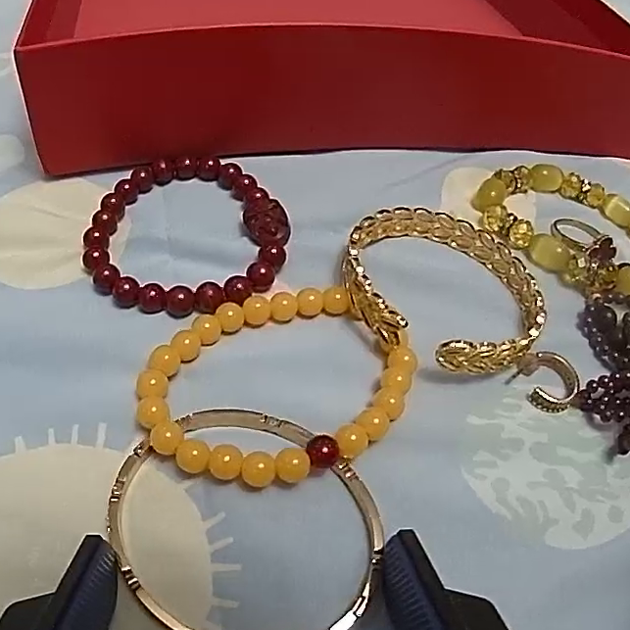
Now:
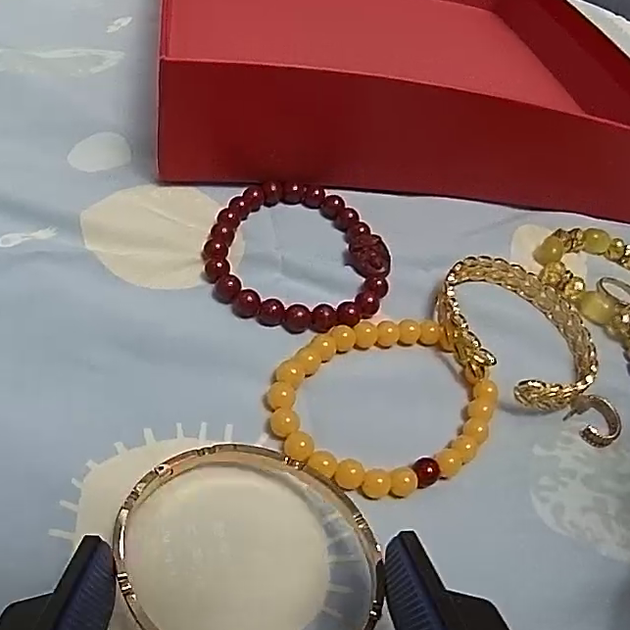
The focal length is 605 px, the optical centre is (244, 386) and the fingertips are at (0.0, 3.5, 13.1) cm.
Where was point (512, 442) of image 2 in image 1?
[438, 413]
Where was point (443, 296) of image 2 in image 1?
[347, 257]
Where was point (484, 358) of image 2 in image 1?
[395, 321]
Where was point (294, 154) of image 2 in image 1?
[191, 126]
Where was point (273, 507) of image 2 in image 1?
[152, 507]
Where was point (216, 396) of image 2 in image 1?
[89, 395]
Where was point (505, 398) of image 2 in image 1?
[426, 364]
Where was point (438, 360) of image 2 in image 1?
[347, 329]
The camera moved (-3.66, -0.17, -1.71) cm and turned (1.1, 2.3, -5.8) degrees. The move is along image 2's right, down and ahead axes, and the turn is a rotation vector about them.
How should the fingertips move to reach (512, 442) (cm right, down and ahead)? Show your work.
Same point in image 1: (438, 413)
Lens distortion: too large to triangulate
Depth ~ 16.3 cm
Right of the camera ~ 7.8 cm
Down from the camera ~ 1.6 cm
From the fingertips = (right, down, depth) - fingertips = (7.8, 1.6, 16.3) - (0.0, 3.5, 13.1) = (7.8, -1.9, 3.2) cm
Is that point where the fingertips would close? no
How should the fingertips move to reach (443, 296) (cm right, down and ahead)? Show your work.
Same point in image 1: (347, 257)
Lens distortion: small
Without the rotation = (347, 257) rotated by (-1.1, -2.3, 5.8) degrees = (334, 280)
Disparity in x = 334 - 443 = -109 px
Pixels from centre = 334 - 244 = 90 px
Depth = (focal length * move right - pixels from centre * move ahead) / disparity = (605 * (-3.66) - 90 * (-1.71)) / (-109) = (-2214.3 - (-153.9)) / (-109) = -2060.4 / (-109) = 18.9 cm
Right of the camera ~ 6.5 cm
Down from the camera ~ -3.0 cm
From the fingertips = (right, down, depth) - fingertips = (6.5, -3.0, 18.9) - (0.0, 3.5, 13.1) = (6.5, -6.5, 5.8) cm
Is that point where the fingertips would close? no
